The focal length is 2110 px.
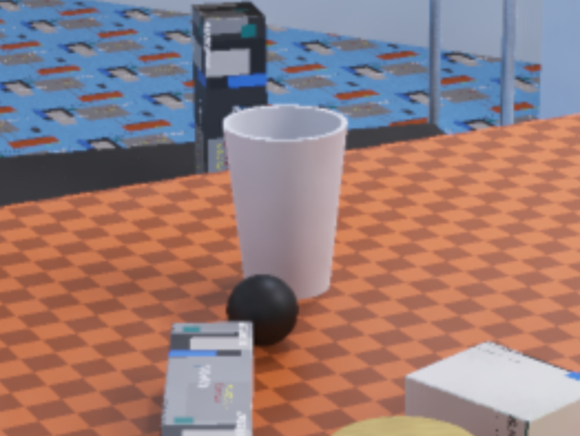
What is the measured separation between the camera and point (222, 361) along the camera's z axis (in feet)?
3.729

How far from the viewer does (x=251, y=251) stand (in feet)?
4.318

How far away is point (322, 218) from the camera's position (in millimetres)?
1305

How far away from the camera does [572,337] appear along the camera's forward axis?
1.257m

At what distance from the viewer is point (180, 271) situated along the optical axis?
1.371 m

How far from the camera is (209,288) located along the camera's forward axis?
1340 millimetres

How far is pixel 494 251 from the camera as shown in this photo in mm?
1401

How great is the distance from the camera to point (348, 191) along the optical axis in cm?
152.2

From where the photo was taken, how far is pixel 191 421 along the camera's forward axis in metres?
1.064

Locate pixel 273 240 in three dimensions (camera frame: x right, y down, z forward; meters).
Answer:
(-0.010, 0.014, 1.303)
